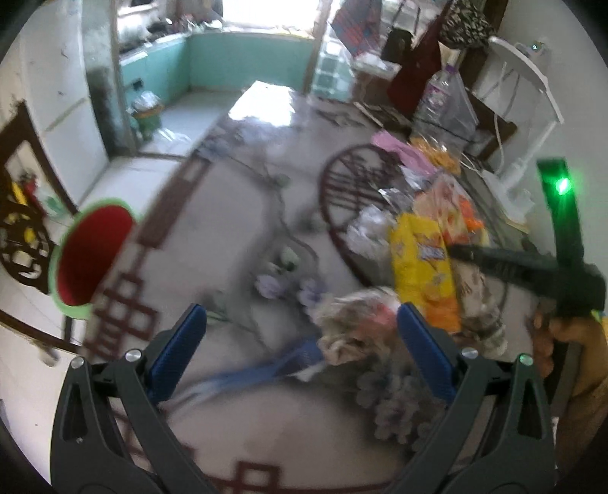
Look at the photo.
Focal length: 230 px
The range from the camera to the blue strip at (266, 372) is 0.197 metres.
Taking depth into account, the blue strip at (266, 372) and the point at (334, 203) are 0.249 metres apart.
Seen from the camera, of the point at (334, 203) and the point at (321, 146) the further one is the point at (321, 146).
